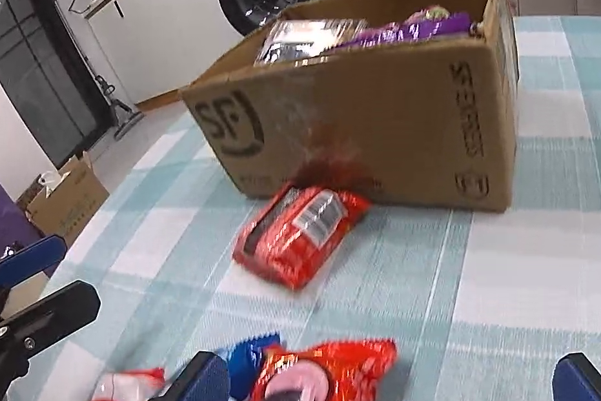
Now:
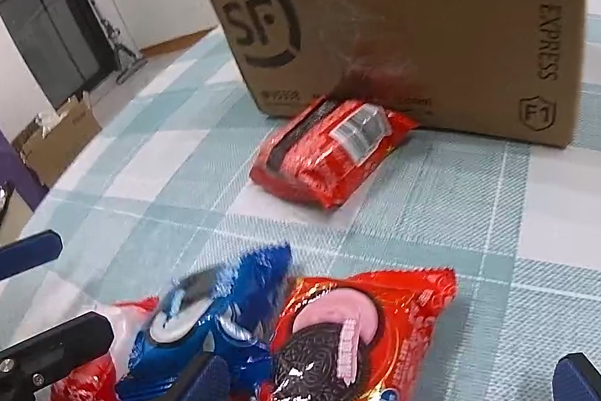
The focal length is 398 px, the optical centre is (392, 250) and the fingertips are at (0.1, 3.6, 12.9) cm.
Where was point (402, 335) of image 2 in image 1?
[347, 398]
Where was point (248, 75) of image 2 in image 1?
[226, 162]
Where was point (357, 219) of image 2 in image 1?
[321, 295]
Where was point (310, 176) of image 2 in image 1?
[279, 262]
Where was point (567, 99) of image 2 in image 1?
[497, 171]
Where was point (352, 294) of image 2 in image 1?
[309, 366]
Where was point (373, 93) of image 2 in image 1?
[331, 177]
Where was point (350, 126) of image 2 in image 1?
[310, 214]
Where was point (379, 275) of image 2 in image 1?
[334, 347]
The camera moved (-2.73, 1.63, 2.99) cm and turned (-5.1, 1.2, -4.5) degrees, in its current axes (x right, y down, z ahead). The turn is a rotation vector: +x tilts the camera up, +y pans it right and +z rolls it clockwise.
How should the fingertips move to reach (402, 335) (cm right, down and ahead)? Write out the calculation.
In image 1: (347, 398)
Lens distortion: small
Without the rotation = (347, 398) rotated by (5.1, -1.2, 4.5) degrees = (330, 355)
Parallax in x = 330 - 402 = -72 px
Pixels from centre = 330 - 392 = -62 px
Depth = (focal length * move right - pixels from centre * move ahead) / parallax = (398 * (-2.73) - (-62) * 2.99) / (-72) = (-1086.54 - (-185.38)) / (-72) = -901.16 / (-72) = 12.5 cm
Right of the camera = (x - centre x) * depth / focal length = (402 - 392) * 12.5 / 398 = 0.3 cm
Down from the camera = (y - centre y) * depth / focal length = (335 - 250) * 12.5 / 398 = 2.7 cm
From the fingertips = (right, down, depth) - fingertips = (0.3, 2.7, 12.5) - (0.1, 3.6, 12.9) = (0.2, -0.9, -0.4) cm
Between the fingers? yes
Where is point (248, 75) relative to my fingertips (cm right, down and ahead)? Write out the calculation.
In image 1: (226, 162)
Lens distortion: too large to triangulate
Estimated depth ≈ 22.7 cm
Right of the camera ≈ -9.3 cm
Down from the camera ≈ -11.3 cm
From the fingertips = (right, down, depth) - fingertips = (-9.3, -11.3, 22.7) - (0.1, 3.6, 12.9) = (-9.4, -14.9, 9.8) cm
Between the fingers? no
